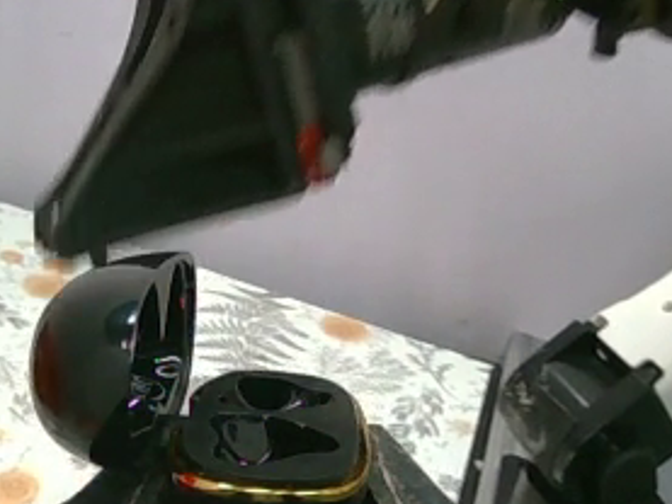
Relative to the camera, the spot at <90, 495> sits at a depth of 11 cm.
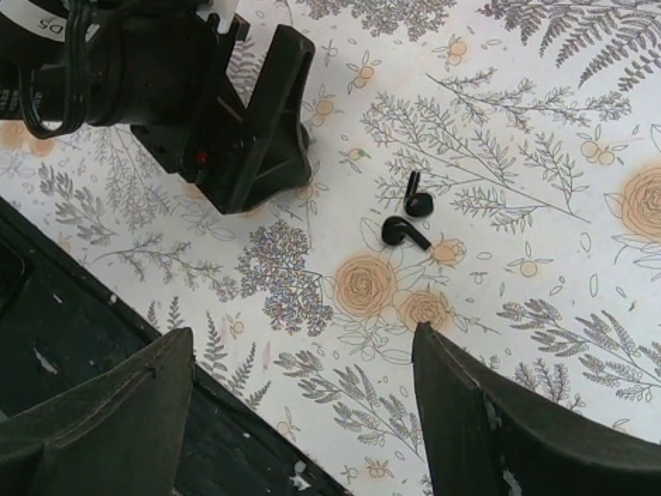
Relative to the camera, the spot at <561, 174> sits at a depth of 33 cm.
